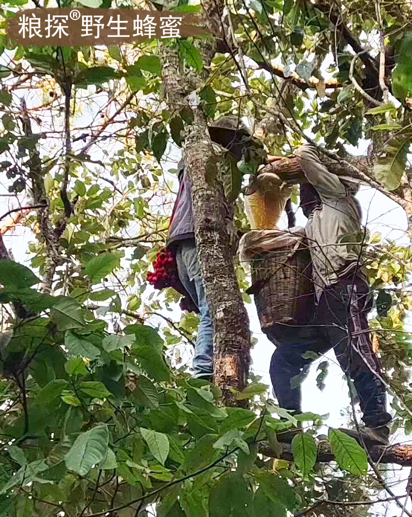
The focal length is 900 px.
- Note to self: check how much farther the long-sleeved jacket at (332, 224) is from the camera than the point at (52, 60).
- 1.42 m, approximately.
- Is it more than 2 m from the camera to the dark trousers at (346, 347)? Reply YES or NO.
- YES
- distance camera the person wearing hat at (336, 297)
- Around 4.66 m.
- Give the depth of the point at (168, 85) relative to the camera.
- The camera is 4.80 m from the point at (168, 85).
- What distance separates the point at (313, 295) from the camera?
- The depth is 5.09 m.
